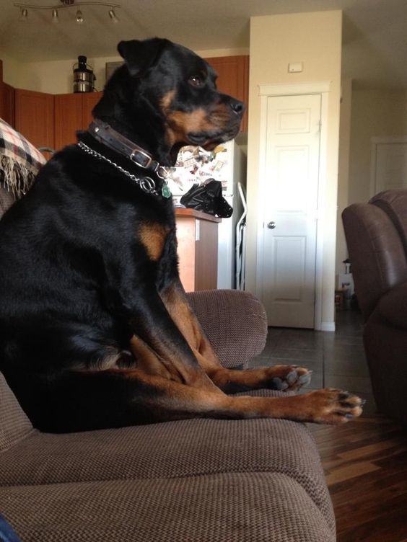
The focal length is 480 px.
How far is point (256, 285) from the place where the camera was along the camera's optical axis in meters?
5.15

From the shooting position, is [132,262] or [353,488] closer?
[132,262]

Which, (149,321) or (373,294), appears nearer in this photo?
(149,321)

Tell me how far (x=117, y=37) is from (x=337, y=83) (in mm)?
2612

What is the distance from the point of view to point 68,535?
21.0 inches

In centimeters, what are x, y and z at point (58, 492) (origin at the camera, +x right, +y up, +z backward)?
(-20, -31, -66)

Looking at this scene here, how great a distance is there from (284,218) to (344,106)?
272 cm

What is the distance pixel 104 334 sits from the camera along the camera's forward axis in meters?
1.12

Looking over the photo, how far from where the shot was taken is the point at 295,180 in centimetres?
498

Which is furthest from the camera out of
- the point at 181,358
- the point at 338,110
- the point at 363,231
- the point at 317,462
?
the point at 338,110

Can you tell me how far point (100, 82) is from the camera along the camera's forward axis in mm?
6211

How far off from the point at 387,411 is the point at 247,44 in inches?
188

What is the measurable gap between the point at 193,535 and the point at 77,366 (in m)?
0.56

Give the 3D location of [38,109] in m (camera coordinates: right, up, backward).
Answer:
(-2.08, 2.04, -5.98)

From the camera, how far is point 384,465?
1791 millimetres

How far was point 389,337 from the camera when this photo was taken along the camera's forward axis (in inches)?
78.9

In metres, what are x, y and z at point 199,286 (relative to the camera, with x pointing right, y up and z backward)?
(-0.02, -0.10, -2.93)

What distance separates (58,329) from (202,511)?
59cm

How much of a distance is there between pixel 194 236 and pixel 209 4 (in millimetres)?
3247

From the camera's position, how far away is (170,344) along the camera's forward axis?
107 centimetres

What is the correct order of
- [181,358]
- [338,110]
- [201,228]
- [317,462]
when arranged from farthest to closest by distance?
[338,110] → [201,228] → [181,358] → [317,462]

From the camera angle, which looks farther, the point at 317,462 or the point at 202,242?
the point at 202,242

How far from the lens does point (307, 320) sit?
5.00 meters
